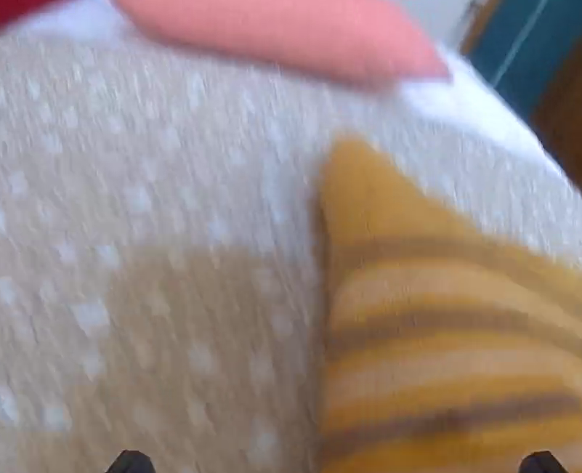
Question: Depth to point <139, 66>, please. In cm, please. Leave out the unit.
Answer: 45.5

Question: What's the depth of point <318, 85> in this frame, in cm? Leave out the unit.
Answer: 57.1

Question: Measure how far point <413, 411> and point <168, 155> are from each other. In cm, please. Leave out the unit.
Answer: 27.1

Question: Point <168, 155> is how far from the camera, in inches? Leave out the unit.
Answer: 13.4

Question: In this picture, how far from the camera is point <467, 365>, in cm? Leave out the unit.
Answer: 15.3

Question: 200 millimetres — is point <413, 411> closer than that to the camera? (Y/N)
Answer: Y

